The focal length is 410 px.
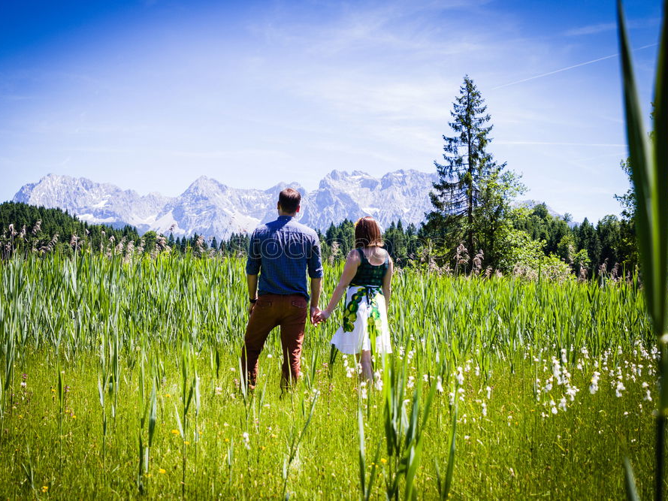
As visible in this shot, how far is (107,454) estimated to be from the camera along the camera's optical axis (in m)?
3.09

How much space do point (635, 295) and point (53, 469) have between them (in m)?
8.23

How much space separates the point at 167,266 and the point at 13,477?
4.64m

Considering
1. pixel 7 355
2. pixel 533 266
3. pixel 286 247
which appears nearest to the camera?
pixel 7 355

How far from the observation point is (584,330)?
5903 mm

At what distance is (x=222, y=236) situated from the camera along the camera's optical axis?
8.83 meters

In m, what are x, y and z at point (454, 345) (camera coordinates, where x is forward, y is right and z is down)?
(3.30, 0.97, 0.77)

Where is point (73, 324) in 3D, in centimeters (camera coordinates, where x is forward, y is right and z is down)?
(553, -364, 103)

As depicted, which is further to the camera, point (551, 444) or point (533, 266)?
point (533, 266)

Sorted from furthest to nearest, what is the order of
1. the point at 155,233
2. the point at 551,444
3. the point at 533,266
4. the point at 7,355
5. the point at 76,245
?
the point at 533,266
the point at 155,233
the point at 76,245
the point at 551,444
the point at 7,355

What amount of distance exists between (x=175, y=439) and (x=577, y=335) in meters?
5.03

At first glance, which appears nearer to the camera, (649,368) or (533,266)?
(649,368)

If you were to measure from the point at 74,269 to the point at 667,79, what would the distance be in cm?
683

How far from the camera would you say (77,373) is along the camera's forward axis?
16.1ft

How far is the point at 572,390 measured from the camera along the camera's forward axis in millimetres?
3838

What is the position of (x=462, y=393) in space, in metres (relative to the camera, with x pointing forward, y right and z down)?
(4.08, 1.27, 1.43)

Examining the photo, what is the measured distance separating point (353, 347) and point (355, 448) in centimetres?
144

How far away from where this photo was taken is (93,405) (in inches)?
157

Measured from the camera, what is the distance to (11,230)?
734 cm

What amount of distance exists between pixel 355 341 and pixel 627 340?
451 cm

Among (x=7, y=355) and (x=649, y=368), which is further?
(x=649, y=368)

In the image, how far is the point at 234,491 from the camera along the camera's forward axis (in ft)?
8.91

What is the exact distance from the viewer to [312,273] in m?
4.88
